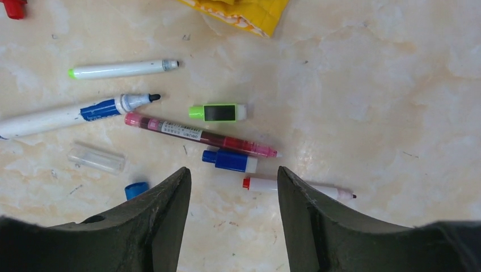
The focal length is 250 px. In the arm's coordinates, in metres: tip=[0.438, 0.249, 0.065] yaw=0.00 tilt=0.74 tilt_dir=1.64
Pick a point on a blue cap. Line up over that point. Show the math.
Blue cap: pixel (231, 161)
Spot straight below the gripper: (237, 160)
Offset right in the picture ≈ -0.005 m
Offset up in the picture ≈ -0.001 m
Picture right, in the arm's axes = (cos(yaw), sin(yaw)) = (cos(0.00), sin(0.00)) = (1.000, 0.000)
Picture up, in the arm's axes = (-sin(yaw), cos(yaw)) = (0.000, 1.000)
Move = offset right * picture right + offset up * picture up = -0.005 * (1.000, 0.000) + (-0.001) * (0.000, 1.000) = (-0.005, -0.001) m
New position = tip + move = (0.438, 0.249) + (-0.005, -0.001) = (0.433, 0.248) m
Distance to move = sqrt((-0.005)^2 + (-0.001)^2) = 0.005 m
Lined up already (within 0.02 m)? 0.005 < 0.02, so yes
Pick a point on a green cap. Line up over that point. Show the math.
Green cap: pixel (195, 110)
Spot straight below the gripper: (237, 160)
Offset right in the picture ≈ -0.030 m
Offset up in the picture ≈ 0.035 m
Picture right, in the arm's axes = (cos(yaw), sin(yaw)) = (cos(0.00), sin(0.00)) = (1.000, 0.000)
Picture up, in the arm's axes = (-sin(yaw), cos(yaw)) = (0.000, 1.000)
Move = offset right * picture right + offset up * picture up = -0.030 * (1.000, 0.000) + 0.035 * (0.000, 1.000) = (-0.030, 0.035) m
New position = tip + move = (0.438, 0.249) + (-0.030, 0.035) = (0.408, 0.284) m
Distance to move = sqrt((-0.030)^2 + 0.035^2) = 0.046 m
Lined up already (within 0.02 m)? 0.046 >= 0.02, so no
